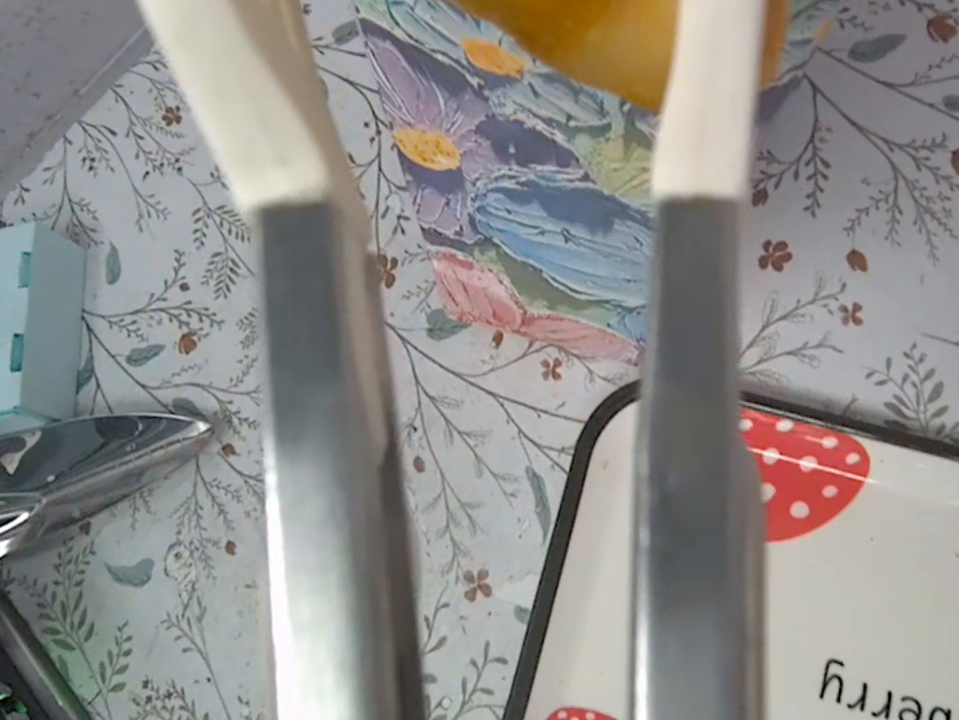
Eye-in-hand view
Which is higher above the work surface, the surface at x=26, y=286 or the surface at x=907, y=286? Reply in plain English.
It's the surface at x=26, y=286.
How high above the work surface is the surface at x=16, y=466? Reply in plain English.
Its height is 0.020 m.
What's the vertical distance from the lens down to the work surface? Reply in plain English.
The camera is at 0.427 m.
